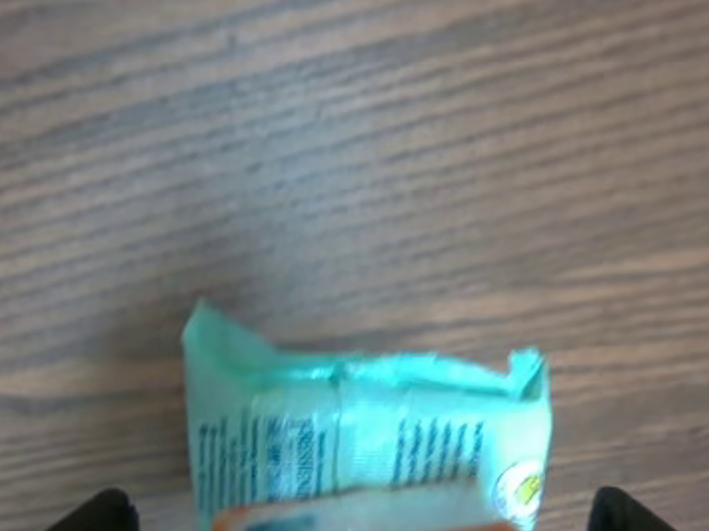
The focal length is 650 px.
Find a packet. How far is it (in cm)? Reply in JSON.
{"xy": [368, 474], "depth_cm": 12.4}
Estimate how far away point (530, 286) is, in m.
0.25
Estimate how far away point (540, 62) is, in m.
0.25
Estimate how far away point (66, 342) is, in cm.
21.7
